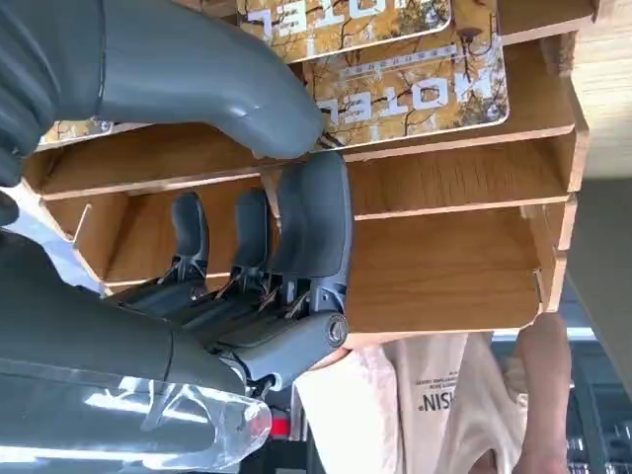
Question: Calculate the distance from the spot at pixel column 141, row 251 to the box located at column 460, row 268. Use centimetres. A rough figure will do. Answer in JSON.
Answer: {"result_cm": 16}

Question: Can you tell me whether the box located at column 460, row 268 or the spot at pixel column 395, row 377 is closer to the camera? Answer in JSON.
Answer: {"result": "box located at column 460, row 268"}

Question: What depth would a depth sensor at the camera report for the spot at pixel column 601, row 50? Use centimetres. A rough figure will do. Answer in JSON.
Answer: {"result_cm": 24}

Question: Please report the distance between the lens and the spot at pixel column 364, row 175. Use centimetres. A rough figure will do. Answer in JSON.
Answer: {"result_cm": 17}

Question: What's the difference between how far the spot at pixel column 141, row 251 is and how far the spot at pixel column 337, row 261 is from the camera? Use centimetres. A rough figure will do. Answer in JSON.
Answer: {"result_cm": 9}

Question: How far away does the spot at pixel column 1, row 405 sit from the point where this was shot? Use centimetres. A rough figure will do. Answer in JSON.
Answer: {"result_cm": 6}

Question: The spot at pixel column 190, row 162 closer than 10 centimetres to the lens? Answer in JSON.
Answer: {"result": false}

